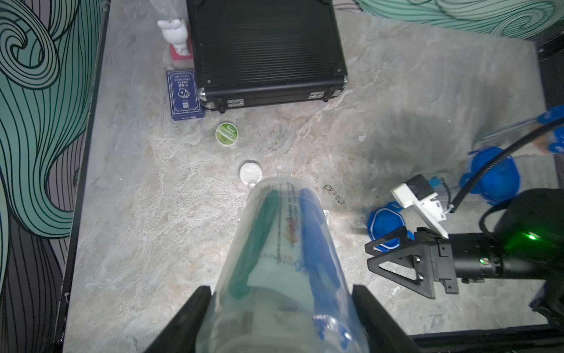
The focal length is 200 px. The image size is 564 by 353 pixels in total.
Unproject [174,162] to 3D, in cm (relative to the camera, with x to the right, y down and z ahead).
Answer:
(-21.0, -3.4, 40.2)

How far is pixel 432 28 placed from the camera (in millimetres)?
527

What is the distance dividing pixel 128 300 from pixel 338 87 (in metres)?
0.55

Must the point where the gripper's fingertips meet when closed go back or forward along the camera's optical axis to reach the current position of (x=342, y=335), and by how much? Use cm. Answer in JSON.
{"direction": "back", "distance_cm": 2.9}

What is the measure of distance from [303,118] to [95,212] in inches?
17.71

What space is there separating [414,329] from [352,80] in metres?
0.53

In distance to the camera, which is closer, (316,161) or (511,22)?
(316,161)

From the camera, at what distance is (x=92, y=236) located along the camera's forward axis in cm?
36.7

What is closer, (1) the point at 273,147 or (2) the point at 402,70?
(1) the point at 273,147

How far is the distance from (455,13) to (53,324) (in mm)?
1062

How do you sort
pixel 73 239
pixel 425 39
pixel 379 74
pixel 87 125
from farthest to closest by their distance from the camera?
1. pixel 425 39
2. pixel 379 74
3. pixel 87 125
4. pixel 73 239

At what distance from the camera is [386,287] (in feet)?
1.38

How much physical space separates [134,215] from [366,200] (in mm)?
478

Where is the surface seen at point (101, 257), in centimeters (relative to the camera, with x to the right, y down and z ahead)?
(-32.7, 13.4, 36.4)

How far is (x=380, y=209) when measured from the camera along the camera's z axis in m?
0.43

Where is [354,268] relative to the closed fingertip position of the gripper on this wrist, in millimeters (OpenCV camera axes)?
(162, 123, 321)

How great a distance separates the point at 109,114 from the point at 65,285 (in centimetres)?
31.1

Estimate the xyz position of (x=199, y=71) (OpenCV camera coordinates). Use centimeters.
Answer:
(-14.6, -18.7, 36.5)

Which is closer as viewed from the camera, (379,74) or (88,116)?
(88,116)

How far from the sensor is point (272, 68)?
0.38 meters

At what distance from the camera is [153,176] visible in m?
0.39

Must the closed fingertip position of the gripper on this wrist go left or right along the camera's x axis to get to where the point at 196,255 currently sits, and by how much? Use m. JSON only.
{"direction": "left", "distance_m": 0.159}

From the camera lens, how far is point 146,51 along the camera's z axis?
0.42 m

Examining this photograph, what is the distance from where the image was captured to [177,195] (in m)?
0.39

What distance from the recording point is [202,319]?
0.262 feet

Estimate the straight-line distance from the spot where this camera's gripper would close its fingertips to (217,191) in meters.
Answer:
0.33

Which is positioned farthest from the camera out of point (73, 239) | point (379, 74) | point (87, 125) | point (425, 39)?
point (425, 39)
